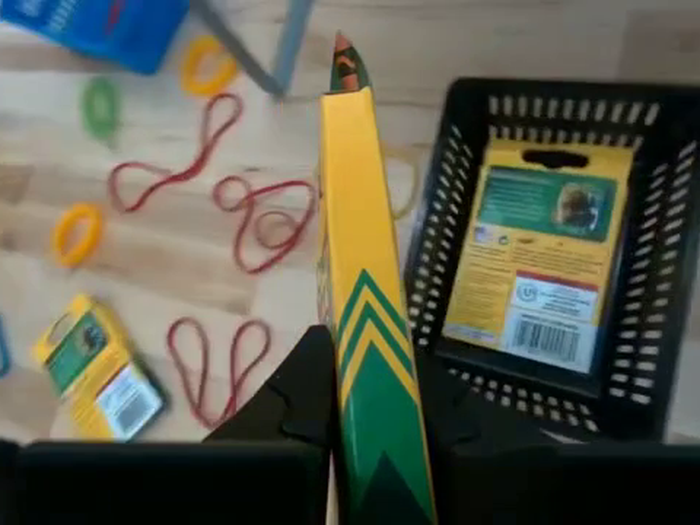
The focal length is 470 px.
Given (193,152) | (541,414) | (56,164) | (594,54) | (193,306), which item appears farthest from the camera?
(56,164)

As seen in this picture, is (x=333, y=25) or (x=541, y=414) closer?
(x=541, y=414)

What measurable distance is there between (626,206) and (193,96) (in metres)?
0.30

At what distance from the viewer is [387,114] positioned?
0.31 m

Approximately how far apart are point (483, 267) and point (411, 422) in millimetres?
205

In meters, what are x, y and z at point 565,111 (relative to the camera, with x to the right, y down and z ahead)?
(0.104, -0.073, 0.240)

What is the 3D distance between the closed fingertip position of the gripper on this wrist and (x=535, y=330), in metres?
0.17

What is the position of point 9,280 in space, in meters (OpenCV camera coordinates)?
(-0.301, 0.016, 0.390)

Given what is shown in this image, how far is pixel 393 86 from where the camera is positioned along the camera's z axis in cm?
31.3

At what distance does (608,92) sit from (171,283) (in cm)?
28.7

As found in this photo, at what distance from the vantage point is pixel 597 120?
239 millimetres

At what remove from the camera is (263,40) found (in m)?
0.35

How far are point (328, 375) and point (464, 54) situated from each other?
0.28 m

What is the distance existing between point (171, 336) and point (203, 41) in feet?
0.77

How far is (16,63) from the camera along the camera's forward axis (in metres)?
0.44

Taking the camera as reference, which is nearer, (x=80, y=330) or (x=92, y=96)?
(x=80, y=330)

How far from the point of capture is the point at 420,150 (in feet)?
0.98

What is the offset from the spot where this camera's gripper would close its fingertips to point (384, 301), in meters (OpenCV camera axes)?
(0.005, -0.013, -0.036)

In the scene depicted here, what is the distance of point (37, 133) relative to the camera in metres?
0.41

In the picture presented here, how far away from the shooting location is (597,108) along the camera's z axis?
0.768ft

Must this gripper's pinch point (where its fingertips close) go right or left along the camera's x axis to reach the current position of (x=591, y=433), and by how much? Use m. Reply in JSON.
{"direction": "right", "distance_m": 0.110}

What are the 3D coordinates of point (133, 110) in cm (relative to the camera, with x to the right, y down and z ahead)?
(-18.2, -12.8, 38.1)

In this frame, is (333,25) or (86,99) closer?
(333,25)

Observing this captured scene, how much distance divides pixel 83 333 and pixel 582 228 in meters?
0.34

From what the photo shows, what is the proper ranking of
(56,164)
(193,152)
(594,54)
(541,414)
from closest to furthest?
(541,414)
(594,54)
(193,152)
(56,164)

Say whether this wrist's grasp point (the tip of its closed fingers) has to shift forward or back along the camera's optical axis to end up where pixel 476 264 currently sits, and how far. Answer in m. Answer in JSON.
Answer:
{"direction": "forward", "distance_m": 0.151}

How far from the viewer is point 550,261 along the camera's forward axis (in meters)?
0.25
